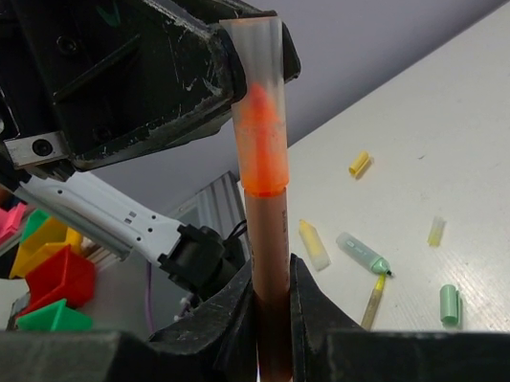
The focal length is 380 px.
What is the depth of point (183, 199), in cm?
84.4
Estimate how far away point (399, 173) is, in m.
0.584
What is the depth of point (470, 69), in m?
0.633
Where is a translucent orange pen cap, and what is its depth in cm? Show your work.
Pixel: (259, 119)
Edge pixels: (251, 18), (264, 195)
Span in the image = sqrt((264 - 251)^2 + (195 - 18)^2) = 177 px
Real span ≈ 3.9 cm
Depth = focal length * real span / span in the image = 380 * 3.9 / 177 = 8.4 cm
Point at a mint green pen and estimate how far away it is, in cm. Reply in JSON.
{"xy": [364, 256], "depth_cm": 52.2}
